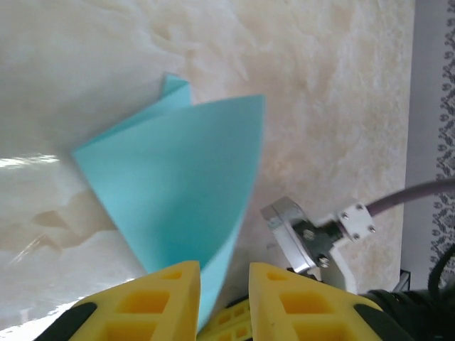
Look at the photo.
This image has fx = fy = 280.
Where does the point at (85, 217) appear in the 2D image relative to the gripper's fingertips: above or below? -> Above.
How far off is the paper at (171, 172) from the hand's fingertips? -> 57mm.
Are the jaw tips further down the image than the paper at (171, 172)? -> Yes.
